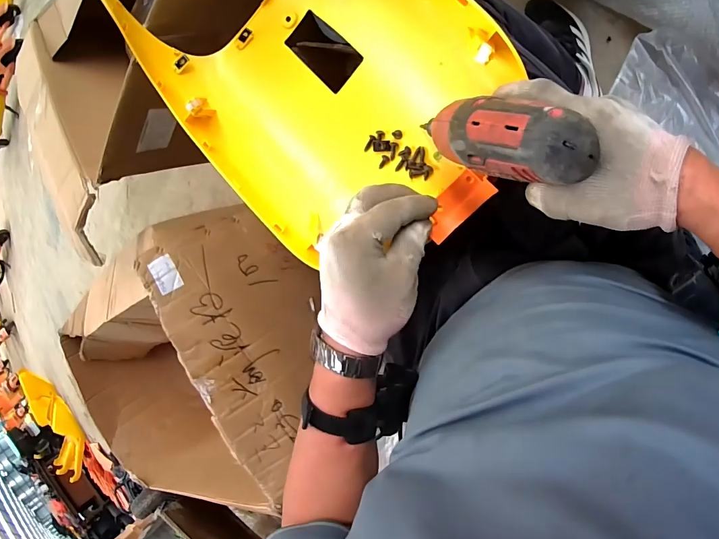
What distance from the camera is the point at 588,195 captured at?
22.1cm

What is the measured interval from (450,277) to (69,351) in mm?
1202

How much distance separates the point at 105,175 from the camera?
59.5 centimetres

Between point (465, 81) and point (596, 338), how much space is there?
230 mm

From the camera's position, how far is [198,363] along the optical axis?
0.595 m

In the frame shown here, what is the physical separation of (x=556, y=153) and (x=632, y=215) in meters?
0.073

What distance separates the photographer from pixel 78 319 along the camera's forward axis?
1.038 m

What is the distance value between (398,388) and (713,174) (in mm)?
301

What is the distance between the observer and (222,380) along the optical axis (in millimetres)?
613

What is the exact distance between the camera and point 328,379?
1.045 ft

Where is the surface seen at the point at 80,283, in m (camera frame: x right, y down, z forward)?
(-1.624, 0.084, 1.983)

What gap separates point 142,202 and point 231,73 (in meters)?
1.180

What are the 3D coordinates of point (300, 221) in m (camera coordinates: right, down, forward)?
(-0.054, -0.044, 0.377)

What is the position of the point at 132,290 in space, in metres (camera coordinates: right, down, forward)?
(-0.511, 0.047, 0.821)

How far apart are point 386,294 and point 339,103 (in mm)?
214

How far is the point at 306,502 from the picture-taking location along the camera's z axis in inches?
13.16

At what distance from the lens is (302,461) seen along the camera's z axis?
342 millimetres

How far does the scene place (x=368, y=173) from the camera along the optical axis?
390mm
